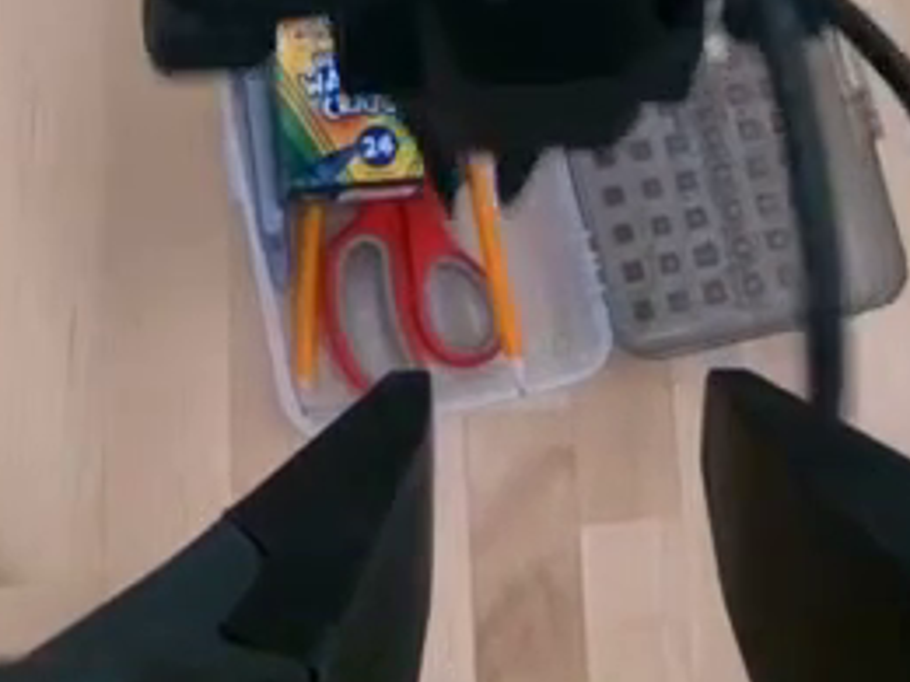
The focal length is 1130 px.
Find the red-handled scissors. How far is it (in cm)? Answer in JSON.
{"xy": [407, 302], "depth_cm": 46.6}
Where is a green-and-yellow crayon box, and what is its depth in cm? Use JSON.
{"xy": [348, 141], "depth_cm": 43.3}
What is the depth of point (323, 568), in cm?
6.7
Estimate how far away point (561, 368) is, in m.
0.48
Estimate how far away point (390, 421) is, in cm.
9.2
